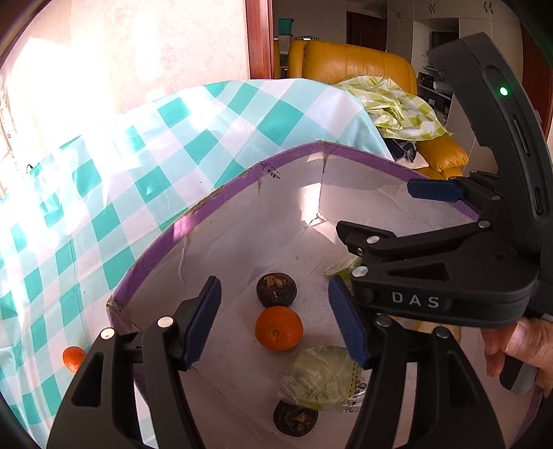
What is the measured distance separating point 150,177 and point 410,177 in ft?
1.28

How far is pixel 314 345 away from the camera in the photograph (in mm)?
176

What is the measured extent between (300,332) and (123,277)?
14.2cm

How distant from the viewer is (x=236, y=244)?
188mm

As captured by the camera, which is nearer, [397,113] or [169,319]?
[169,319]

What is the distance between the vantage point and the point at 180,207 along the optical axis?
0.31 meters

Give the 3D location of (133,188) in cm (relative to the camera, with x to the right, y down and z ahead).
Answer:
(-25.4, -7.0, 31.8)

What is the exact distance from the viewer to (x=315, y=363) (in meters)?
0.14

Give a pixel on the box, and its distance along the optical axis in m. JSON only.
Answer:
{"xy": [221, 197], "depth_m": 0.155}

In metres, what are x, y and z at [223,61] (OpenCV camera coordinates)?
(-0.152, -0.485, 0.472)

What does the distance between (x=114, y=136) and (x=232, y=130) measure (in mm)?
240

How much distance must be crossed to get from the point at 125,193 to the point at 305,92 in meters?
0.34

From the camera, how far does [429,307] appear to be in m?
0.06

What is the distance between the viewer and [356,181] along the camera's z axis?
0.22 meters

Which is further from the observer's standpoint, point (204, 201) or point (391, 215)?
point (391, 215)

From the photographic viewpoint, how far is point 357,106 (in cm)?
21.7

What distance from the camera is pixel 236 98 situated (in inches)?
12.88

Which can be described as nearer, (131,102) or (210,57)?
(210,57)
